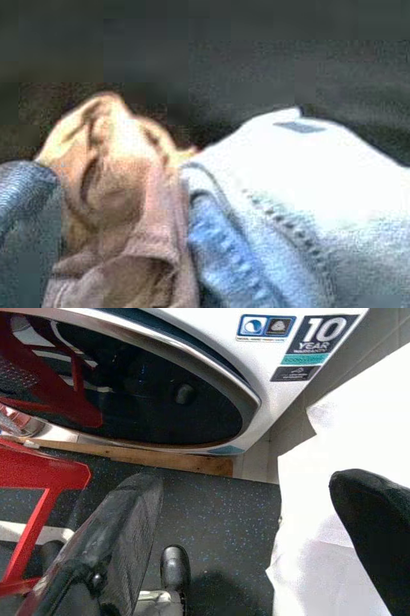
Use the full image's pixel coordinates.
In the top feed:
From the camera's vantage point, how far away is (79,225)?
11.05 inches

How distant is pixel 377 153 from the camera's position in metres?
0.314

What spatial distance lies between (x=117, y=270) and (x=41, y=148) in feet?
0.252

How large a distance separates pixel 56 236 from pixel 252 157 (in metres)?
0.227

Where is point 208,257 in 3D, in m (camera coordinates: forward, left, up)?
(0.262, -0.002, -0.049)

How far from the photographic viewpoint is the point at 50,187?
0.094 meters

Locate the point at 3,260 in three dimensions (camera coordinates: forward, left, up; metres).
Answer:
(0.071, 0.027, -0.014)

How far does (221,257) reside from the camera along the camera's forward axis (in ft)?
0.861

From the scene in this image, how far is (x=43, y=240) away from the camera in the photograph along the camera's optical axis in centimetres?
8.6

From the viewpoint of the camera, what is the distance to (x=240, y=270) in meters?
0.263

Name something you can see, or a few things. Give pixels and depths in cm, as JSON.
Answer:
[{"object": "brown cloth", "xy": [116, 266], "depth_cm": 26.5}]

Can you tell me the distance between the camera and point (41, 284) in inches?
3.38

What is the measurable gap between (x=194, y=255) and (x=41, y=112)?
0.348ft

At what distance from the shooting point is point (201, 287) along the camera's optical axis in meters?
0.255

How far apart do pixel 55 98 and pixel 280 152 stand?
130 millimetres
